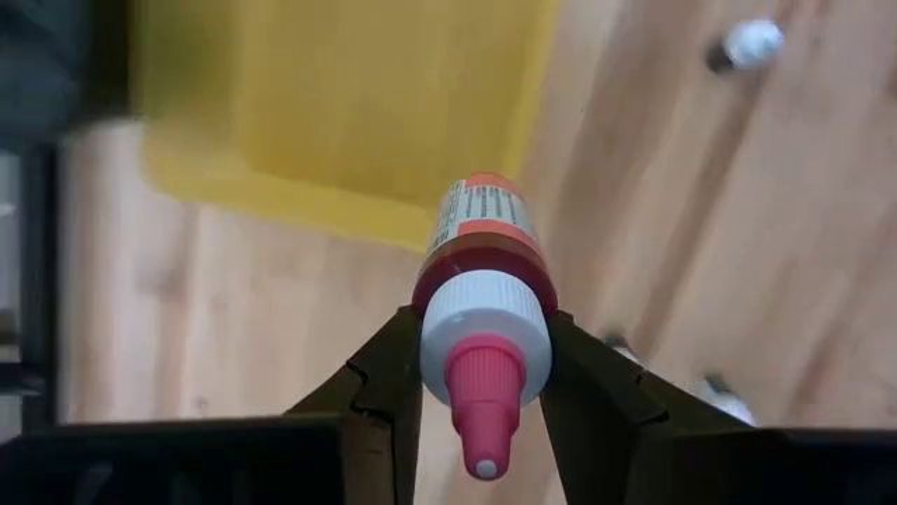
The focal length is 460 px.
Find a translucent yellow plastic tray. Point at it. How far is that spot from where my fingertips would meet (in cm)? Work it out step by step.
Where the fingertips would meet: pixel (494, 336), depth ≈ 11.0 cm
Translucent yellow plastic tray: pixel (325, 105), depth ≈ 28.2 cm
Ahead = object depth − fingertip depth = 28.2 − 11.0 = 17.2 cm
Right of the fingertips ≈ -8.9 cm
Down from the fingertips ≈ -11.3 cm
Total distance = √(ahead² + right² + down²) = √(17.2² + (-8.9)² + (-11.3)²) = 22.4 cm
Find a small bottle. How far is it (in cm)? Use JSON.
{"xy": [746, 49], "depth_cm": 21.3}
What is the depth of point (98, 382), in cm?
34.5
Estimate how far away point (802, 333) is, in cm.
28.0
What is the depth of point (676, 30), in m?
0.249
